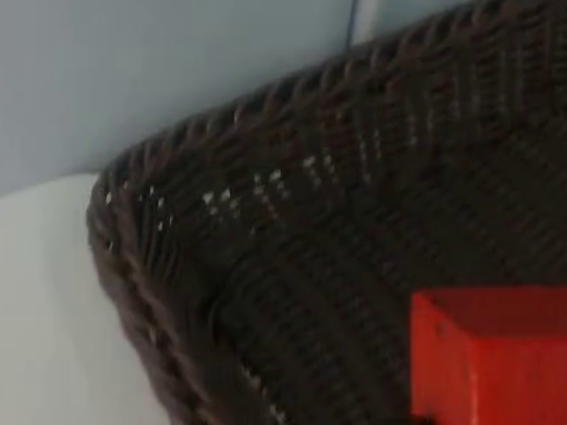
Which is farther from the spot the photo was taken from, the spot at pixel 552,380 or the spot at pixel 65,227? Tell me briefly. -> The spot at pixel 65,227, I'd say.
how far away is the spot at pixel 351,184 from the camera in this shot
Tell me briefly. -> Roughly 0.349 metres from the viewpoint.
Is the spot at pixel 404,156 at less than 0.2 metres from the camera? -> no
